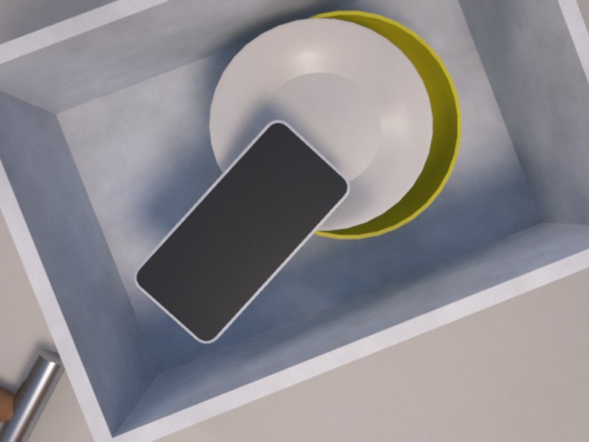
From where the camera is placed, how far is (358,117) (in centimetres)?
51.9

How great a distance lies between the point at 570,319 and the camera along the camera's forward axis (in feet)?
1.984

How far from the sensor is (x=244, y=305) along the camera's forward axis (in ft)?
1.564

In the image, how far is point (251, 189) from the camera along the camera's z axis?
47.4cm

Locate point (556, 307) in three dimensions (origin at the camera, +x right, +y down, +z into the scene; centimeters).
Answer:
(23.2, 7.6, 60.4)

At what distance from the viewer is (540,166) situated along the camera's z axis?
55.6cm

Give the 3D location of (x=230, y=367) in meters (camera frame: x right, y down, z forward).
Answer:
(-0.046, 0.106, 0.499)

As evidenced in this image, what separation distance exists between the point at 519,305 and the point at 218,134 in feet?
1.005

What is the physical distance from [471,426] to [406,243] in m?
0.172

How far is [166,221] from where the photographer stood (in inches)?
23.32

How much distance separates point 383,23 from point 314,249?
0.196m

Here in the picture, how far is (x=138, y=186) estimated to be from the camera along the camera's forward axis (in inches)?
23.28

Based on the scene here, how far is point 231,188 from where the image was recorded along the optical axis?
0.474 m

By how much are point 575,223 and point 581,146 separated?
3.23 inches

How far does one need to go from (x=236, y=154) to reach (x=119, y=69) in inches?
4.60

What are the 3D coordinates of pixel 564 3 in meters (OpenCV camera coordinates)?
(0.169, -0.137, 0.429)

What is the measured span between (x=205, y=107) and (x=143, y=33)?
0.427ft

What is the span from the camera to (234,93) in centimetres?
51.1
